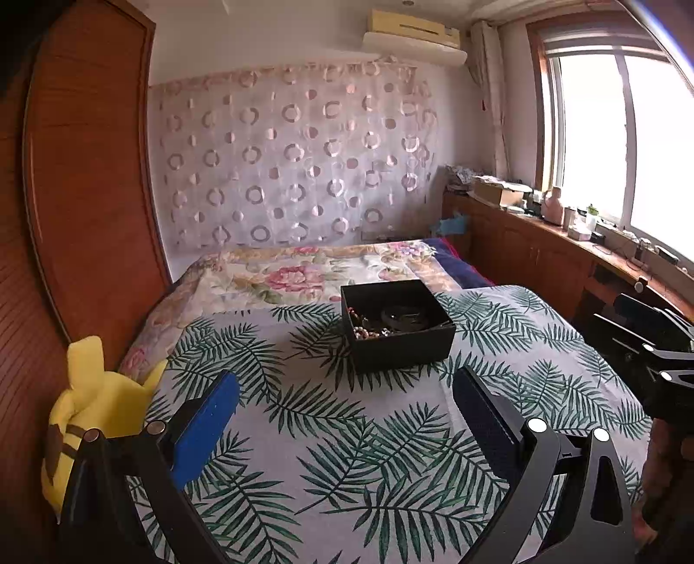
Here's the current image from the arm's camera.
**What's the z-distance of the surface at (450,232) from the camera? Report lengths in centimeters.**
The camera is 184.7 centimeters from the surface at (450,232).

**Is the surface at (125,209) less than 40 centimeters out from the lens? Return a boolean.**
False

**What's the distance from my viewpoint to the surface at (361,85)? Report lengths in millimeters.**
Somewhere near 1602 millimeters.

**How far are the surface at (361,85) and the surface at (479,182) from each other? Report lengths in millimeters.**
Close to 1189 millimeters.

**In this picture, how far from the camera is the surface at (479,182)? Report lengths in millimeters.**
Roughly 1689 millimeters.

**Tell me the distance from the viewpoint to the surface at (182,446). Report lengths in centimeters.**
I'd estimate 6.2 centimeters.

